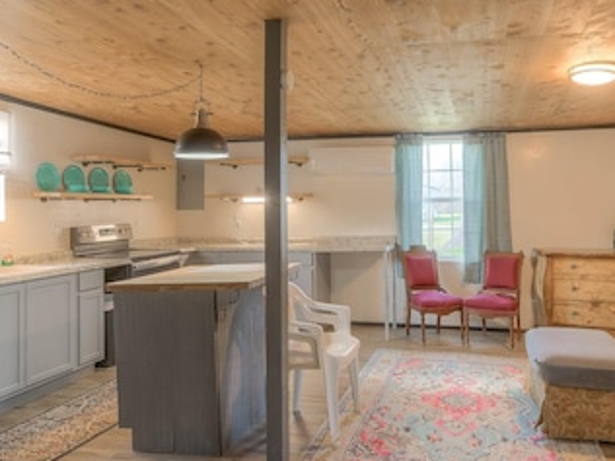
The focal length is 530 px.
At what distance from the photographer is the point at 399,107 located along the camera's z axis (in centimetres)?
464

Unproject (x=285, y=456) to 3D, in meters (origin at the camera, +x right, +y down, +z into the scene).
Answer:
(-0.10, 1.12, 2.61)

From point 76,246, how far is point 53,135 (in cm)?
99

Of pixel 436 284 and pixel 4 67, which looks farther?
pixel 436 284

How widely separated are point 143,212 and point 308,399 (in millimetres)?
3398

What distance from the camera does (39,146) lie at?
469cm

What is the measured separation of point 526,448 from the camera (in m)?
2.75

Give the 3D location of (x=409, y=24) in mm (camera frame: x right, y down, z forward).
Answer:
(519, -1020, 2640)

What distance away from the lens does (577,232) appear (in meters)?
5.51

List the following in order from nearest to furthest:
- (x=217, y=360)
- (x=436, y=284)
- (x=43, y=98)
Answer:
(x=217, y=360)
(x=43, y=98)
(x=436, y=284)

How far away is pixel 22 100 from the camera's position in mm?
4469

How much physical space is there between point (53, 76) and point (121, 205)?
214cm

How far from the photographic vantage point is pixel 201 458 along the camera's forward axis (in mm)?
2829

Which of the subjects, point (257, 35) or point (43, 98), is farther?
point (43, 98)

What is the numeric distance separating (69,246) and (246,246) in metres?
1.77

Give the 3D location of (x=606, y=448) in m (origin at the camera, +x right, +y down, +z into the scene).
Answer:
(1.63, 1.19, 2.74)

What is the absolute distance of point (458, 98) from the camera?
4242 mm

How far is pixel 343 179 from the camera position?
6282 millimetres

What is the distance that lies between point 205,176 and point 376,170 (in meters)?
2.15

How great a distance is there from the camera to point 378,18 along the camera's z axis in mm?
2574

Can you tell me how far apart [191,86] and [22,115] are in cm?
155

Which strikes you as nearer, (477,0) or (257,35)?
(477,0)

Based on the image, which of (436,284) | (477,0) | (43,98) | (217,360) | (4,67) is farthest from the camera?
(436,284)
